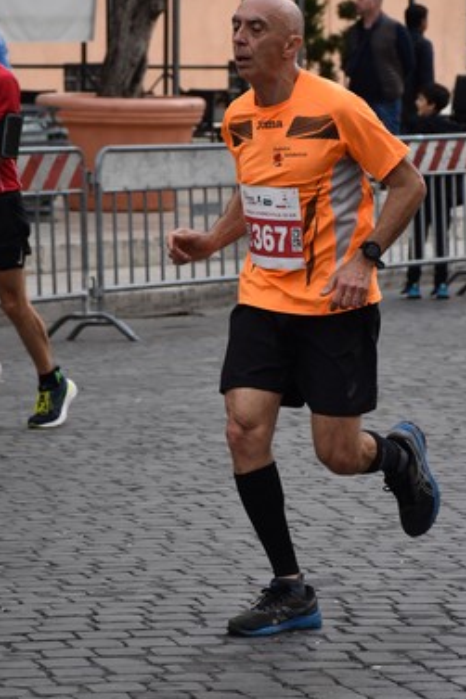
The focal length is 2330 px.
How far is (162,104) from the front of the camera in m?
18.7

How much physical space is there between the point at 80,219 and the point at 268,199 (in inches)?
304

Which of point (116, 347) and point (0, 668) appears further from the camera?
point (116, 347)

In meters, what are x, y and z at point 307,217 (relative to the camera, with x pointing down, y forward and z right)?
(-0.37, 6.55, 0.21)

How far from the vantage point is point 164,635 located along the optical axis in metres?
6.40

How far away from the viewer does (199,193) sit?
1506 centimetres

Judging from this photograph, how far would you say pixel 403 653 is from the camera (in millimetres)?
6186

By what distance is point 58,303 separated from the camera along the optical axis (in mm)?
14953

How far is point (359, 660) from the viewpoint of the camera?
20.1 feet

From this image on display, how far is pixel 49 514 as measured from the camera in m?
8.21

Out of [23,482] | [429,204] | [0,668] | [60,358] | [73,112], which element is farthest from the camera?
[73,112]

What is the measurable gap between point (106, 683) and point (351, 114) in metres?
1.74

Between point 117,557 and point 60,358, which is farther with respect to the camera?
point 60,358

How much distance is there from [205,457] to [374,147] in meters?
3.17

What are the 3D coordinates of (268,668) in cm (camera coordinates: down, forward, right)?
(83, 608, 9)

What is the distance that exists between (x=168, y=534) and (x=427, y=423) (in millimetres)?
2640

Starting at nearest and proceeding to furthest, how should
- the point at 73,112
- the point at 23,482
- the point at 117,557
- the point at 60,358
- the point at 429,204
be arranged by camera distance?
the point at 117,557, the point at 23,482, the point at 60,358, the point at 429,204, the point at 73,112

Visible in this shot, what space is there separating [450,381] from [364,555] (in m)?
4.21

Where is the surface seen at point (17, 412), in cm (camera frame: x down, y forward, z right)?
(29, 1072, -99)

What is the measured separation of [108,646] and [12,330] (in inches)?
313

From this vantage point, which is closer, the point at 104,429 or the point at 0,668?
the point at 0,668

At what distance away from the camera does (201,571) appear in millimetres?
7245

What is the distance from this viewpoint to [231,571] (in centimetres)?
724
